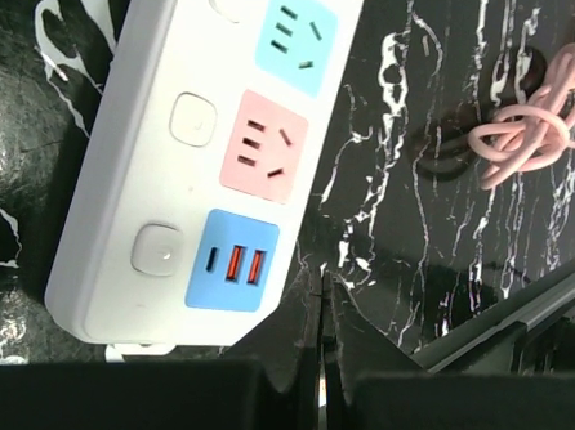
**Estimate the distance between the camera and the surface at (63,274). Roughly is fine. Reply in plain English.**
15 cm from the camera.

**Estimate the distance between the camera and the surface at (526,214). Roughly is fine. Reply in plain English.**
43 cm from the camera.

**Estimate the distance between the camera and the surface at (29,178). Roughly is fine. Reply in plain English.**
16 cm from the camera.

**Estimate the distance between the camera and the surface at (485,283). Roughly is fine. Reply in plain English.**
40 cm from the camera.

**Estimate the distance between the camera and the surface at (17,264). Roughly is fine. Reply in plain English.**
16 cm from the camera.

